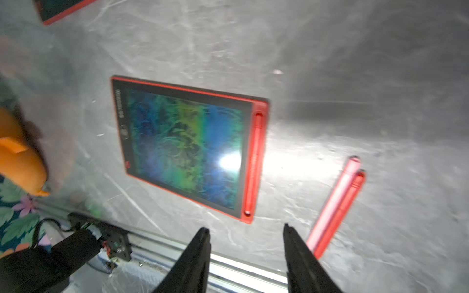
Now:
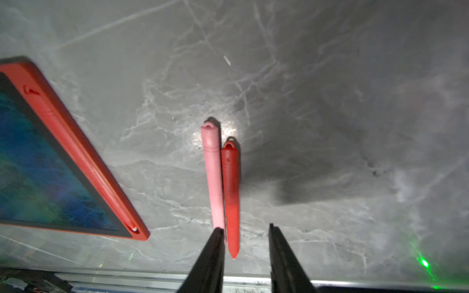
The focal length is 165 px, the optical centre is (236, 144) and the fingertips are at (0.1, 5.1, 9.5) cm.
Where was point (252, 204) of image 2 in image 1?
[353, 219]
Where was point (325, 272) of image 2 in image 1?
out of view
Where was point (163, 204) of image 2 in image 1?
[282, 200]
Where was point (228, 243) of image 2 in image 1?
[317, 245]
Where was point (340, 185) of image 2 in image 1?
[427, 221]
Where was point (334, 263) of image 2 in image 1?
[400, 290]
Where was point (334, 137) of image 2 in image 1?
[433, 188]
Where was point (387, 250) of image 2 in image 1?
[452, 289]
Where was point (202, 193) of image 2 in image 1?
[320, 200]
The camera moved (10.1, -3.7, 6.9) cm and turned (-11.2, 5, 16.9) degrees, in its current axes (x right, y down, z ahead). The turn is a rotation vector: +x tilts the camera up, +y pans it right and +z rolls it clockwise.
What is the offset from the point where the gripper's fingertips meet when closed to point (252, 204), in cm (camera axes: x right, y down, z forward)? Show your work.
Same point in image 1: (353, 219)
Lens distortion: small
Corrected for the turn = (353, 219) rotated by (11.2, -5, -16.9) degrees = (338, 150)
Parallax in x = 338 - 252 = 86 px
Pixels from centre = 338 - 236 = 102 px
Depth = (focal length * move right - pixels from centre * move ahead) / parallax = (165 * 10.1 - 102 * 6.9) / 86 = (1666.5 - 703.8) / 86 = 962.7 / 86 = 11.2 cm
Right of the camera ~ 1.1 cm
Down from the camera ~ 3.8 cm
From the fingertips = (right, down, depth) - fingertips = (1.1, 3.8, 11.2) - (0.1, 5.1, 9.5) = (1.0, -1.3, 1.7) cm
Would closing now pinch that exact spot? no
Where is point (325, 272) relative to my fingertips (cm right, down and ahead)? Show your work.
Same point in image 1: out of view, so can't triangulate
Depth by eye ~ 13.9 cm
Right of the camera ~ 7.5 cm
Down from the camera ~ 10.1 cm
From the fingertips = (right, down, depth) - fingertips = (7.5, 10.1, 13.9) - (0.1, 5.1, 9.5) = (7.4, 5.0, 4.4) cm
Would closing now pinch that exact spot? no
